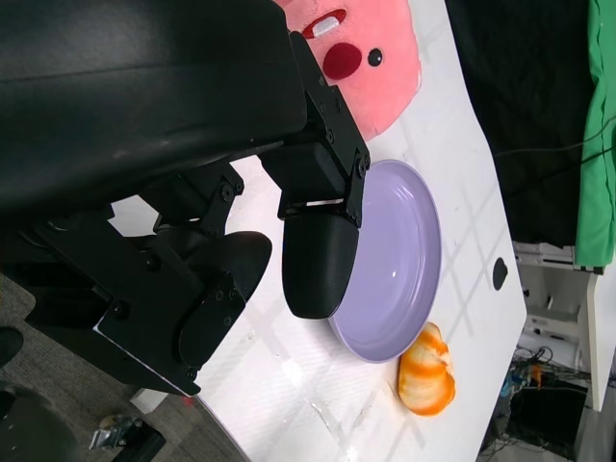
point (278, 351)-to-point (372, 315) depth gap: 8.6 centimetres
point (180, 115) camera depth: 6.2 centimetres
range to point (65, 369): 80.2 centimetres
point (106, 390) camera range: 86.0 centimetres
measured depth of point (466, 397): 59.6 centimetres
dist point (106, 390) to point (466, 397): 76.6 centimetres
